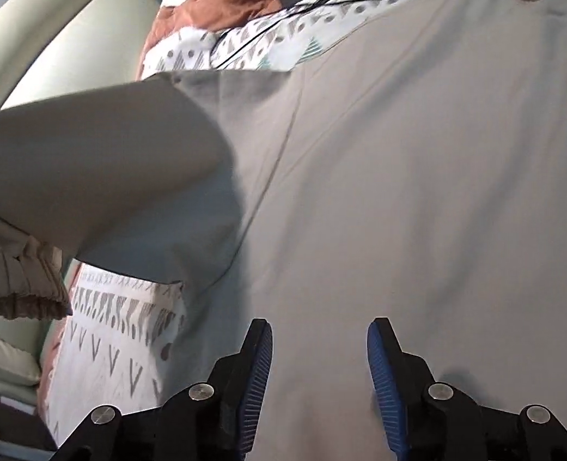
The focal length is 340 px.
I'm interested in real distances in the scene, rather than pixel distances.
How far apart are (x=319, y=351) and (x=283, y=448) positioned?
0.198 ft

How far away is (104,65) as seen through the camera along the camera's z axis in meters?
0.773

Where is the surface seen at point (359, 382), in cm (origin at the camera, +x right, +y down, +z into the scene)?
(3.7, 7.7, 15.4)

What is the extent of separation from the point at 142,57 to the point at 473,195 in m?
0.808

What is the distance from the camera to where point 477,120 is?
0.177m

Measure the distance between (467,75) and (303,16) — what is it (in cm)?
33.6

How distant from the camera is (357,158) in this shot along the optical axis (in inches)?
9.08

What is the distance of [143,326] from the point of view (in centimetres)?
32.3

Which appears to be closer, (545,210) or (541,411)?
(541,411)

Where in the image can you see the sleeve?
[84, 163]

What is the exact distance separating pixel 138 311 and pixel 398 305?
29.1 cm

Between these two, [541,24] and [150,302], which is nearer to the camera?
[541,24]

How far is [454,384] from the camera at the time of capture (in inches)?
4.93

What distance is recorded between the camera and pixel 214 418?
0.075m

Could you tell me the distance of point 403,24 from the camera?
10.66 inches

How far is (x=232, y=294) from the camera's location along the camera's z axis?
0.801ft

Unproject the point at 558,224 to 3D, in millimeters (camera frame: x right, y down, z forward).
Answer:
(130, -5, 122)

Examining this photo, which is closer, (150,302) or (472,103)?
(472,103)
